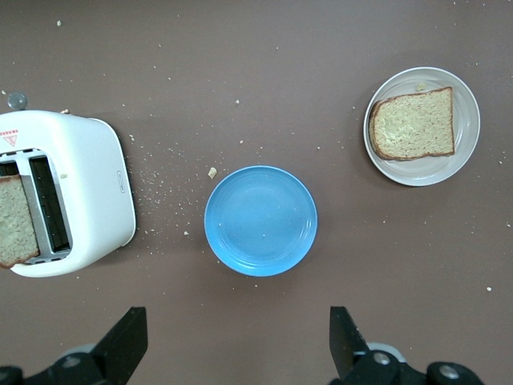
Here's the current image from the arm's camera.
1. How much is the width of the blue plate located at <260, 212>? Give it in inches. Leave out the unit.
7.8
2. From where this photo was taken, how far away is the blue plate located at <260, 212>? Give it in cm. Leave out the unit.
56.0
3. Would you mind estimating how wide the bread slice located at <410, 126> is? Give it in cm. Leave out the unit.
14.1
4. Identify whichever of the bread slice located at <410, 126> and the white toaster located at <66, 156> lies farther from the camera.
bread slice
